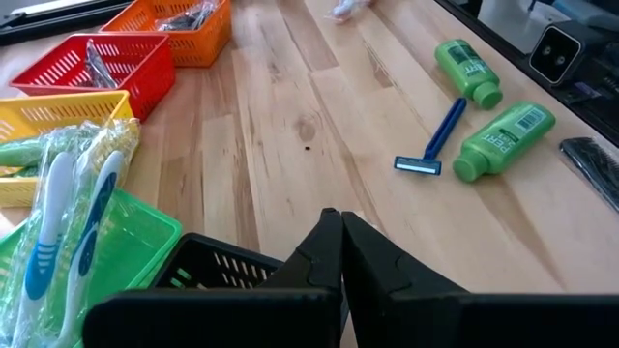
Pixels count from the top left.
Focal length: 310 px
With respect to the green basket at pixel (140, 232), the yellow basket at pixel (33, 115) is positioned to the left in the frame.
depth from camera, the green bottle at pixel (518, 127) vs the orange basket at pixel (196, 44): closer
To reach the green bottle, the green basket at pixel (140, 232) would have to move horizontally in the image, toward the right.
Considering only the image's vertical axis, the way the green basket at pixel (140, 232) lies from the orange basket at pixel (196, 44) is down.
